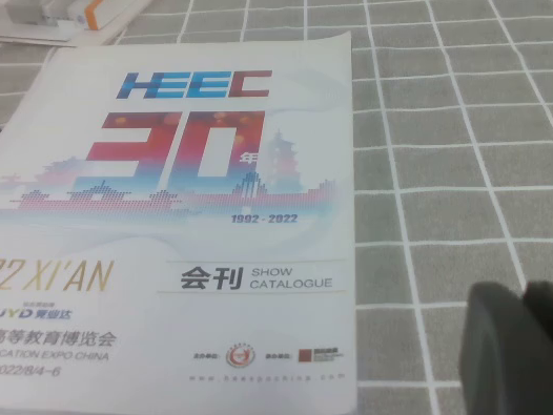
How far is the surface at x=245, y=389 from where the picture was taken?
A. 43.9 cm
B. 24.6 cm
B
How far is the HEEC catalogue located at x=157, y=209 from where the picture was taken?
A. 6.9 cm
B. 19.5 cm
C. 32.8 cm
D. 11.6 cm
C
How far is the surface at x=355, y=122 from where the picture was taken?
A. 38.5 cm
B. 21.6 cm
A
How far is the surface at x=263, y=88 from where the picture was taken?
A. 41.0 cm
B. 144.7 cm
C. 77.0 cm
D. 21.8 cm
A
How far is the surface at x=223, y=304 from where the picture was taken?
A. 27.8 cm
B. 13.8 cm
A
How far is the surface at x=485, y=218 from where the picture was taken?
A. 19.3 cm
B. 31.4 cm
B
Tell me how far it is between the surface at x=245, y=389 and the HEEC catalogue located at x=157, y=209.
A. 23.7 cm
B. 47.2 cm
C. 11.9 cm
C
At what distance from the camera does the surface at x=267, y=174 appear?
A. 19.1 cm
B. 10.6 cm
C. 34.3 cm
C
